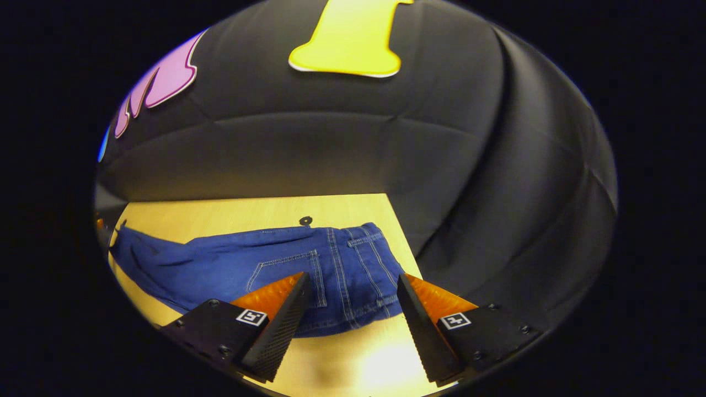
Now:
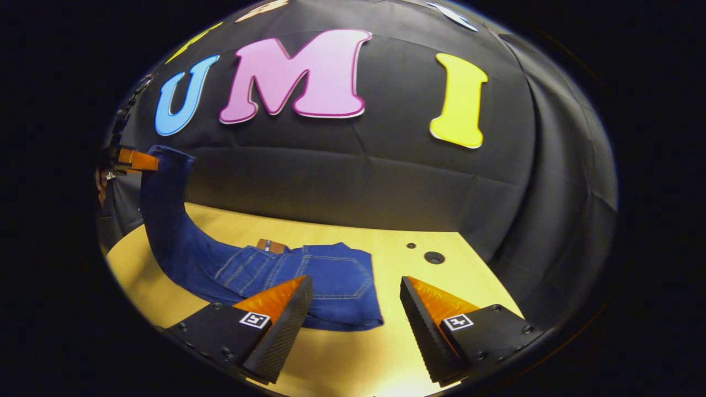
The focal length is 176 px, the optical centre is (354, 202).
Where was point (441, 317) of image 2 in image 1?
on the gripper
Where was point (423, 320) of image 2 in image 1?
on the gripper
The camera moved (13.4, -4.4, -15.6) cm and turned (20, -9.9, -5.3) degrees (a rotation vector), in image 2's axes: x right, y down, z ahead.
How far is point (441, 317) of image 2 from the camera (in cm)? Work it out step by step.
Same point in image 1: it moves with the camera, so can't triangulate
Estimated depth ~ 7.2 cm
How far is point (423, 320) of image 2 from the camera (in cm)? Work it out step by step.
Same point in image 1: it moves with the camera, so can't triangulate
Estimated depth ~ 7.3 cm
